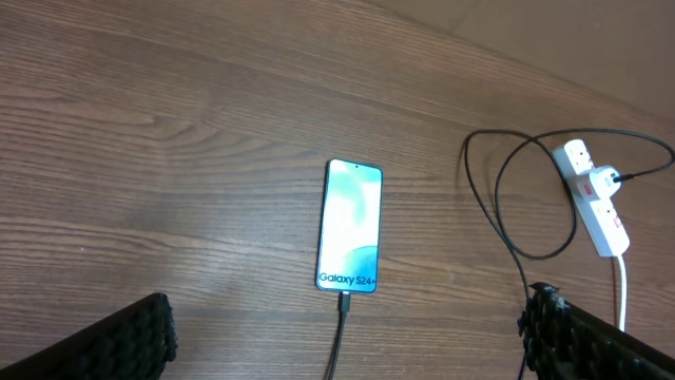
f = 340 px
Question: Robot self-check: advance 40 cm in gripper direction; still short of the phone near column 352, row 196?
Answer: nope

Question: What side-to-side motion aligns the claw with the phone (centimeters)? Leave out the unit. Positive means right.
Answer: 1.8

